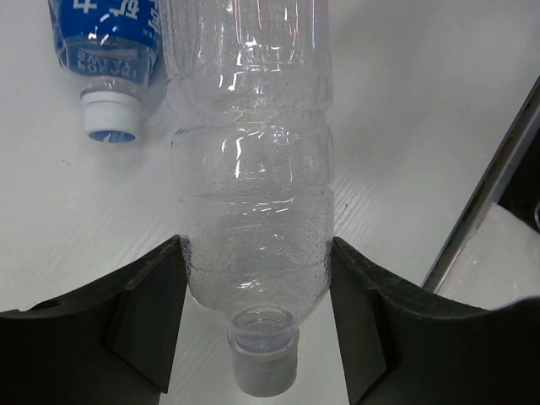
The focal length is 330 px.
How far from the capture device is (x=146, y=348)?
97 millimetres

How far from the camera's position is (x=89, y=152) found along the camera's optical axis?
21.3 centimetres

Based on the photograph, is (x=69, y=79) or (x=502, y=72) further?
(x=502, y=72)

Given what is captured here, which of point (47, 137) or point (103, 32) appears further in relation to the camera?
point (47, 137)

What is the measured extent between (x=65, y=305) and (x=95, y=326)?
1.1 cm

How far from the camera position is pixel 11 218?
20.1 centimetres

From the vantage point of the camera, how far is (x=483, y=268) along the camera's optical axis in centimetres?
24.0

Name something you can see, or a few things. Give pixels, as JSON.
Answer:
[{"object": "clear bottle", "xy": [253, 186]}]

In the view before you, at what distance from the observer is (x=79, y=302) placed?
7.7cm

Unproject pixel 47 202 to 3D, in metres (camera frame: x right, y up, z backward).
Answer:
(-0.141, 0.003, -0.205)

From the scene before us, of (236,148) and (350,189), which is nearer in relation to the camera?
(236,148)

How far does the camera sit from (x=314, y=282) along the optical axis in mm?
138

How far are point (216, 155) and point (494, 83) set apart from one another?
254mm

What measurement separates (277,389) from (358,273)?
79mm

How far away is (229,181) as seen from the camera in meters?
0.133

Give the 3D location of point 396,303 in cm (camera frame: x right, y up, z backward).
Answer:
(2.8, -2.2, -7.4)

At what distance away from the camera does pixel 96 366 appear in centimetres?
7.1

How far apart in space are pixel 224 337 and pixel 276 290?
0.097 meters
